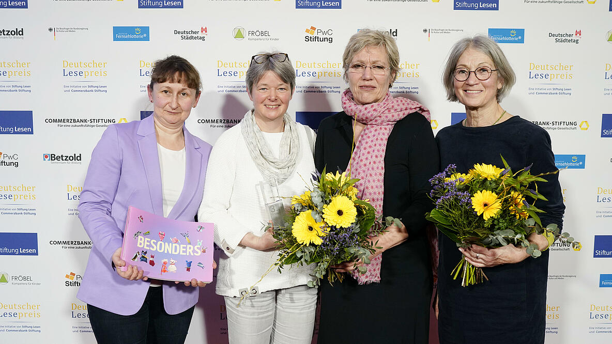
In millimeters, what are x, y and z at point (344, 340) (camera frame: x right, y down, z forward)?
(191, 837, 2004)

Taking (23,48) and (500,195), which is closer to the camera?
(500,195)

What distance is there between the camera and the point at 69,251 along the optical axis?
10.4ft

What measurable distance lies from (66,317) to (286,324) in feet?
7.16

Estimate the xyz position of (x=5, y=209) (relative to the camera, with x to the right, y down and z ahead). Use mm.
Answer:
(-2336, 291, 3141)

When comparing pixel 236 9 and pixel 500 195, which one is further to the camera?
pixel 236 9

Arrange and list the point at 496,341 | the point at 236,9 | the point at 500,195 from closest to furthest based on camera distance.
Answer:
the point at 500,195, the point at 496,341, the point at 236,9

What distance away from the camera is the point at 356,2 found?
9.95 feet

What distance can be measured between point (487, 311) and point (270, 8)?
2.46 metres

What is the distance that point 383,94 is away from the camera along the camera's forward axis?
2062 millimetres

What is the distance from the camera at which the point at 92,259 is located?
80.4 inches

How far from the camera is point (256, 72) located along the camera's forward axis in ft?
6.61

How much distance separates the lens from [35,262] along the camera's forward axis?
317 centimetres

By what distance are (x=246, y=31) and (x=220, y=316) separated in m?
2.24

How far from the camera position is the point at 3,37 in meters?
3.06

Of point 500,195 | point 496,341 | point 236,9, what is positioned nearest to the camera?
point 500,195

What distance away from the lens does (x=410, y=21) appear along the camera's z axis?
121 inches

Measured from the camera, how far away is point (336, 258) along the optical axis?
1676mm

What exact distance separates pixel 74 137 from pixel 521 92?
11.4 feet

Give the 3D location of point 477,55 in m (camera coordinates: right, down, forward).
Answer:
(0.82, -0.56, 1.92)

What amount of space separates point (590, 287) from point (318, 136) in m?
2.71

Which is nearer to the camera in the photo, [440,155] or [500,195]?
[500,195]

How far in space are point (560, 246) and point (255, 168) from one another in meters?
2.66
